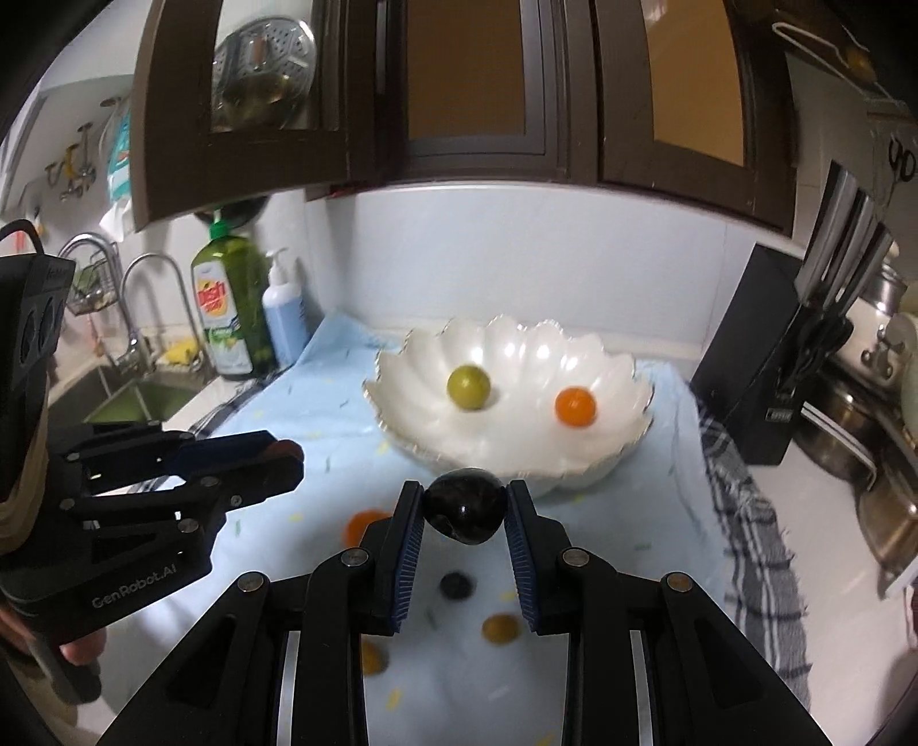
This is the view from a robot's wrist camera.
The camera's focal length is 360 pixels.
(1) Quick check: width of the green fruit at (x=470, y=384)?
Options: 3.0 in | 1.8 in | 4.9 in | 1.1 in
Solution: 1.8 in
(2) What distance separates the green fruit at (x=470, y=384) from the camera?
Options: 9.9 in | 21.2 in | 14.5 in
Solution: 14.5 in
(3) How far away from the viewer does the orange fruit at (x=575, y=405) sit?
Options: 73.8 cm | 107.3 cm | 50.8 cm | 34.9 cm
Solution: 34.9 cm
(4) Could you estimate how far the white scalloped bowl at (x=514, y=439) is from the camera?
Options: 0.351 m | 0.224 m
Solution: 0.351 m
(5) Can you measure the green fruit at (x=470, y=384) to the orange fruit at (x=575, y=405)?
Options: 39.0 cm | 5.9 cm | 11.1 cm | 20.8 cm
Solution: 11.1 cm
